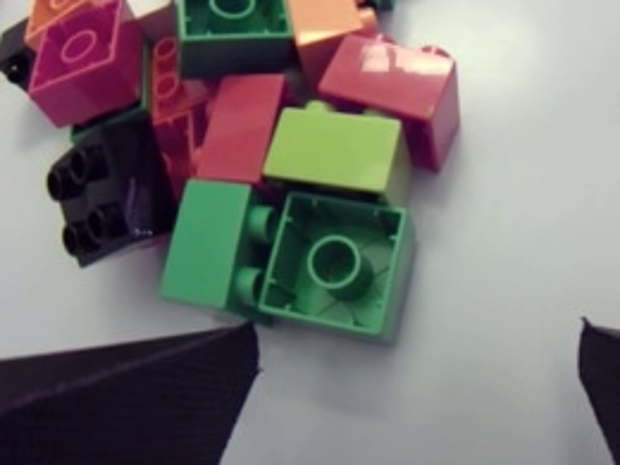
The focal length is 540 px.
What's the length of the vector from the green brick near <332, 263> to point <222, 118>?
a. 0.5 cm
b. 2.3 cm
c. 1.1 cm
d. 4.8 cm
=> d
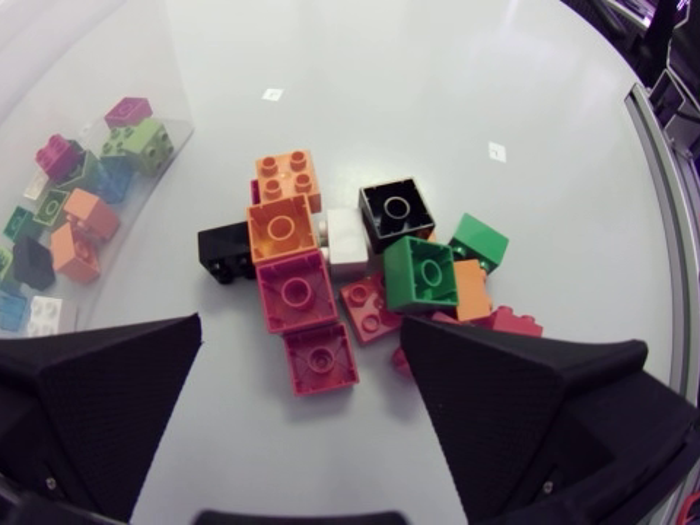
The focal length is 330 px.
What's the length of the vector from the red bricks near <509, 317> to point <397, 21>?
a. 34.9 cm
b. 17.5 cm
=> a
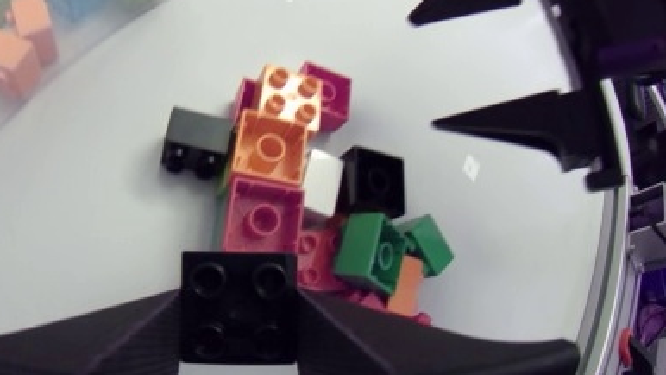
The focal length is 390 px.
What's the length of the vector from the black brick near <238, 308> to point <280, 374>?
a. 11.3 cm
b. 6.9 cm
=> a
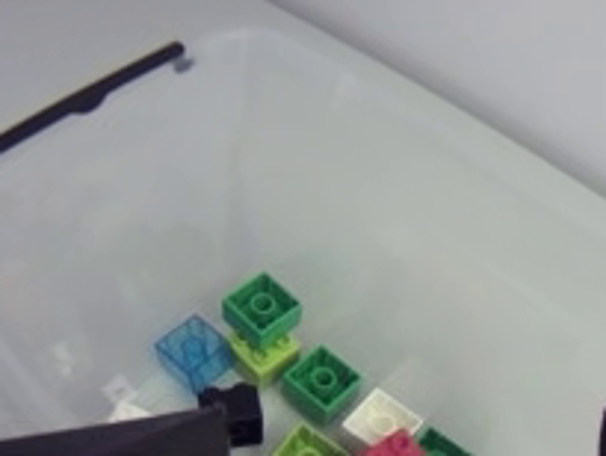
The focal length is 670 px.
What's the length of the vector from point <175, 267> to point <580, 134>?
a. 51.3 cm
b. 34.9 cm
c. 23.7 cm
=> b
